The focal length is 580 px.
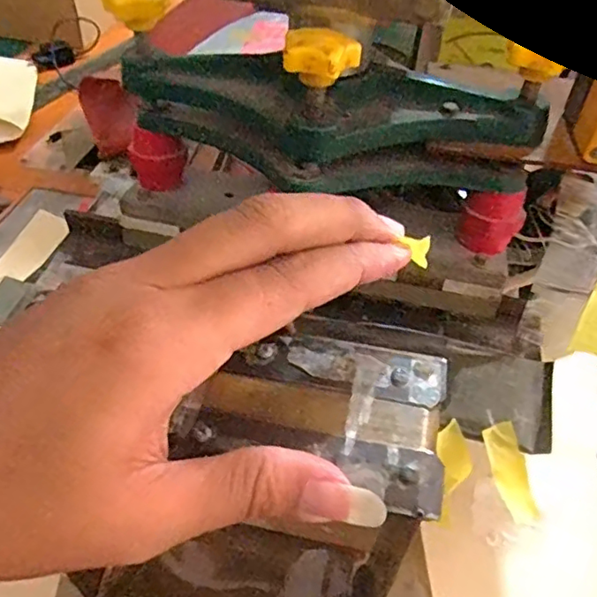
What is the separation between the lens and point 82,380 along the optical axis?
0.474 ft

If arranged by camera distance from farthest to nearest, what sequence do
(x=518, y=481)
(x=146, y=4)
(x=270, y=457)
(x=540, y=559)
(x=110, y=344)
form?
1. (x=540, y=559)
2. (x=518, y=481)
3. (x=146, y=4)
4. (x=270, y=457)
5. (x=110, y=344)

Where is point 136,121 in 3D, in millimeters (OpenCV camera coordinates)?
(-106, -116, 376)

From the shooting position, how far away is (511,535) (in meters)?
0.411

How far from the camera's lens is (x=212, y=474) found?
16.5cm

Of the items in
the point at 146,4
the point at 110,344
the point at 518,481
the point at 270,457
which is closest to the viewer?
the point at 110,344

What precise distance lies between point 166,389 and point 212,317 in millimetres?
23

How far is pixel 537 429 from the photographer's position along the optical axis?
357mm

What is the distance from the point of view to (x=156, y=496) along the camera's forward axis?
158mm

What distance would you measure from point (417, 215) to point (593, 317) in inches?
6.88

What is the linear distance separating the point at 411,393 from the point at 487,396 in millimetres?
176

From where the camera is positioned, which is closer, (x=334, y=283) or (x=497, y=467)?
(x=334, y=283)

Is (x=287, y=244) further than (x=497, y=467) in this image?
No

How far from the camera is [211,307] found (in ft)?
0.528

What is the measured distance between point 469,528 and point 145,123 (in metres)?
0.359

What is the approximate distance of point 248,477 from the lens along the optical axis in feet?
0.547

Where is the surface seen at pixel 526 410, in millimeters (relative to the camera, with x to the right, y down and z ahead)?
(144, 70, 362)

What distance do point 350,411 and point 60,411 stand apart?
100 mm

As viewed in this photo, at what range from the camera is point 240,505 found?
0.543 ft

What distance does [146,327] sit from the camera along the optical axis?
149 millimetres

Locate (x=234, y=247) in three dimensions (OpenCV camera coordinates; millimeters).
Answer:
(-19, -15, 170)

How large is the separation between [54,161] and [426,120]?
1.829ft

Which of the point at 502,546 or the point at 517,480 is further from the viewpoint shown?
the point at 502,546
